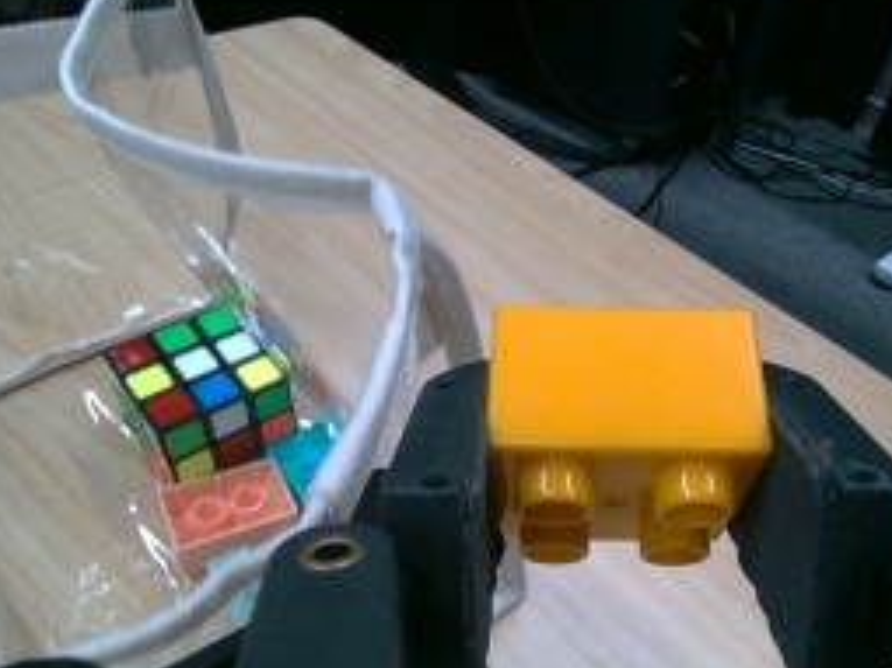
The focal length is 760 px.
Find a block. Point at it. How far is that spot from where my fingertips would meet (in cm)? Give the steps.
Where the fingertips would meet: pixel (612, 426), depth ≈ 11.2 cm
Block: pixel (627, 407), depth ≈ 8.2 cm
Forward = object depth - fingertip depth = 8.2 - 11.2 = -3.0 cm
Right of the fingertips ≈ -0.1 cm
Down from the fingertips ≈ -0.4 cm
Straight-line distance = √(forward² + right² + down²) = √((-3.0)² + (-0.1)² + (-0.4)²) = 3.0 cm
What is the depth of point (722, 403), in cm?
8.3
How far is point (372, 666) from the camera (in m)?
0.054
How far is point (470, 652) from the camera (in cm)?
7.4
